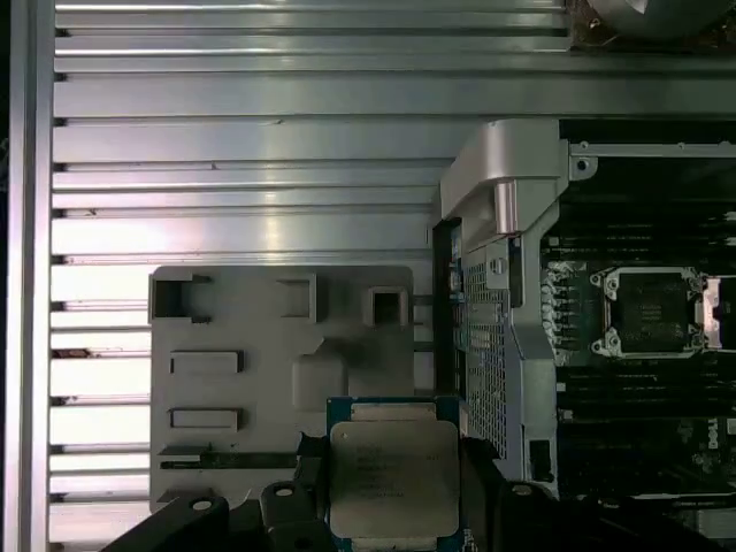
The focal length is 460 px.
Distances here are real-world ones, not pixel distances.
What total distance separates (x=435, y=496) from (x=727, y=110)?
0.46 metres

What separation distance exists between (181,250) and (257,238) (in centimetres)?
6.5

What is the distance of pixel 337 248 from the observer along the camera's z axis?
391 mm

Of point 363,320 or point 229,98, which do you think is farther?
point 229,98

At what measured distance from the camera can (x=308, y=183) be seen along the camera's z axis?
0.39 meters

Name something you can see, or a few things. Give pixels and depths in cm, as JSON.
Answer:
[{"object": "cpu", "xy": [391, 478], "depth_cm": 15.1}]

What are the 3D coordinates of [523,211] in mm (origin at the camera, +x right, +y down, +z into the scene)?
(79, -36, 228)

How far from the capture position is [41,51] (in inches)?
15.38

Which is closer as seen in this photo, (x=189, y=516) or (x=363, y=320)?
(x=189, y=516)

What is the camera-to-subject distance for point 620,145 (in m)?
0.23

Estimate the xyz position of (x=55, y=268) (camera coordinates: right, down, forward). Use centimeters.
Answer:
(-26.4, -1.2, 38.3)

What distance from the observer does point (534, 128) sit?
0.23m

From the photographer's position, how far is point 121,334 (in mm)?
383

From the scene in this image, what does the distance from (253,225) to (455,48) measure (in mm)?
237

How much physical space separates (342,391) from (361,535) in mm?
96

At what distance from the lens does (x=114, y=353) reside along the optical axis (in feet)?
1.26

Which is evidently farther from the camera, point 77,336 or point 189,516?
point 77,336

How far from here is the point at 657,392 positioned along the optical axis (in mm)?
373
